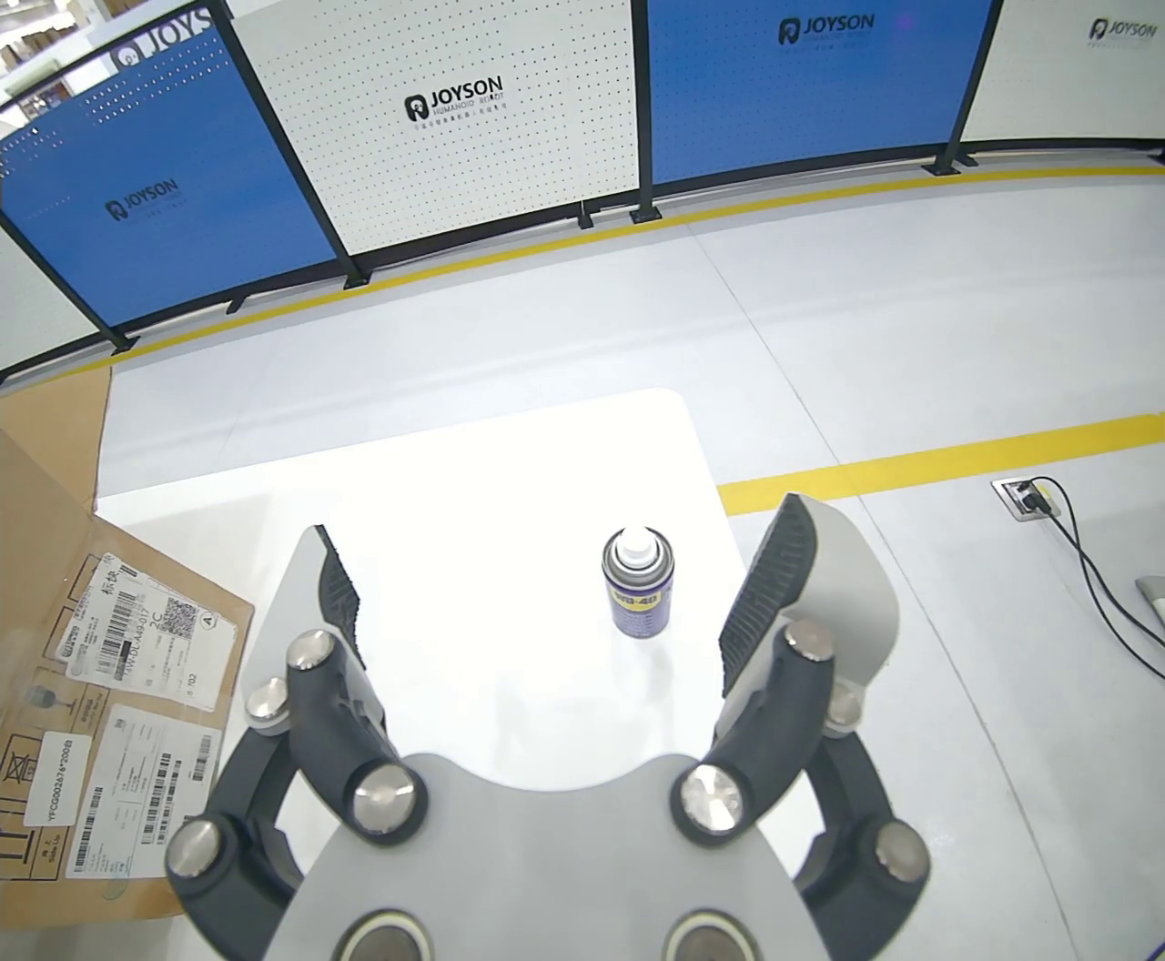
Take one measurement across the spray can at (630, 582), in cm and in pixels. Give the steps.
Real size ≈ 4.1 cm
Opposite edges: (605, 582), (673, 582)
Size in pixels = 673 − 605 = 68 px
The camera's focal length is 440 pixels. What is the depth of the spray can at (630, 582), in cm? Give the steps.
Depth = focal length × real size ÷ size in pixels = 440 × 4.1 ÷ 68 = 26.5 cm
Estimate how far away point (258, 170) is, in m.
1.75
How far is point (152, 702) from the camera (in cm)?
29.3
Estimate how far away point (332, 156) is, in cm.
174.2
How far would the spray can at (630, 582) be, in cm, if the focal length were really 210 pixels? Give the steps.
Depth = focal length × real size ÷ size in pixels = 210 × 4.1 ÷ 68 = 12.7 cm
